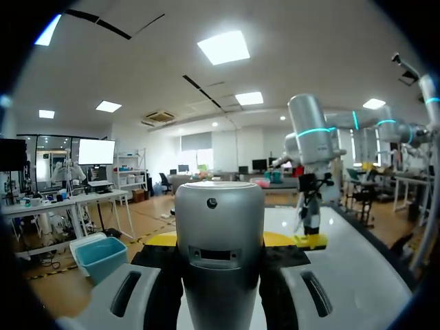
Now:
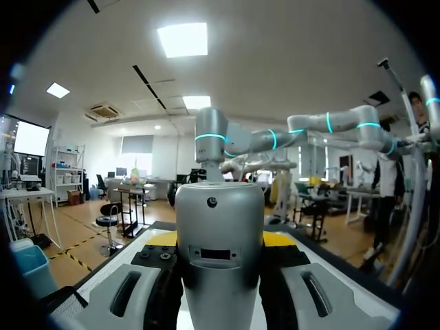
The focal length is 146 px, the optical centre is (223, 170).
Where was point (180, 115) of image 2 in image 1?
[235, 111]
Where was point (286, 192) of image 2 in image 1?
[339, 178]
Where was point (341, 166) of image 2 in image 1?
[391, 149]
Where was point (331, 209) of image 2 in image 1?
[381, 195]
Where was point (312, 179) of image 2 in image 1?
[364, 164]
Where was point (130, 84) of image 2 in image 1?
[183, 91]
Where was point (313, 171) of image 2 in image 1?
[365, 156]
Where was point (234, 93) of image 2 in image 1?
[282, 86]
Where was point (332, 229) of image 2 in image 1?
[379, 215]
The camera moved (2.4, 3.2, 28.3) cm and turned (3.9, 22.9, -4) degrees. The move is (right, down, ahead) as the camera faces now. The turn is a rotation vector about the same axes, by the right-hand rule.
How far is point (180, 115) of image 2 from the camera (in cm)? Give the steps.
Match in image 1: (235, 111)
Lens distortion: small
Corrected for the turn = (235, 111) rotated by (-3.9, -22.9, 4) degrees = (179, 119)
Parallax in y = 119 − 115 = 4 px, too small to triangulate
Estimated depth ≈ 368.8 cm
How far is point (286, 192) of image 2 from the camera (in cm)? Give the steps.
Match in image 1: (339, 178)
Lens distortion: too large to triangulate
Estimated depth ≈ 210.8 cm
